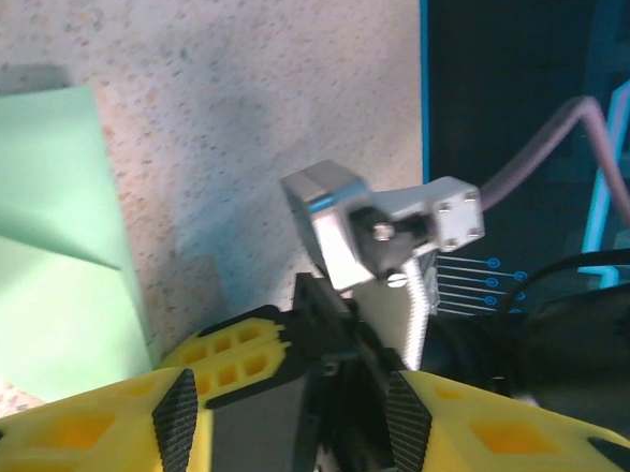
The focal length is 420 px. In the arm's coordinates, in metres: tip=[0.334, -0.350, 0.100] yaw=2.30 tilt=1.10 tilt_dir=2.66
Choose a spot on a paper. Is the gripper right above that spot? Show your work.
Paper: at (42, 295)
Going straight down, the gripper lands at: (56, 319)
Error right in the image: about -0.004 m
Error up in the image: about 0.009 m
Image right, in the arm's axes = (cos(yaw), sin(yaw)) = (cos(2.30), sin(2.30)) = (-0.666, 0.746)
Image up, in the arm's axes = (-sin(yaw), cos(yaw)) = (-0.746, -0.666)
Move = error right * image right + error up * image up = -0.004 * (-0.666, 0.746) + 0.009 * (-0.746, -0.666) = (-0.004, -0.009) m
New position = tip + move = (0.334, -0.350) + (-0.004, -0.009) = (0.330, -0.359) m
Length of the move = sqrt((-0.004)^2 + (-0.009)^2) = 0.010 m
Lined up (within 0.02 m)? 0.010 < 0.02, so yes
